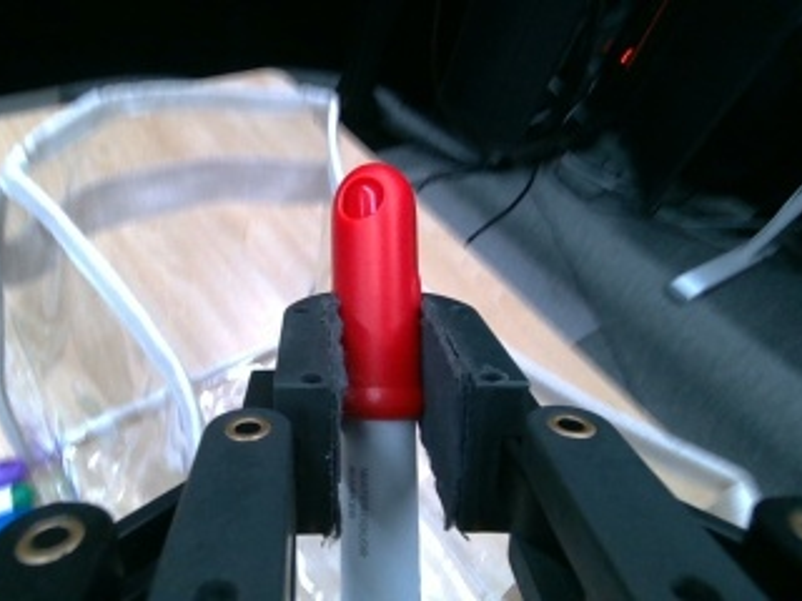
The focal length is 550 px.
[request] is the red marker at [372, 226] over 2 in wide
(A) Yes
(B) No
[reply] (B) No
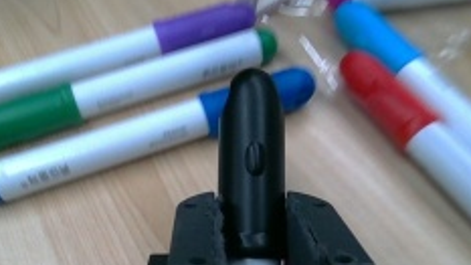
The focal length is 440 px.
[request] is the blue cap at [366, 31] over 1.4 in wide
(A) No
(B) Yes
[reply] (A) No
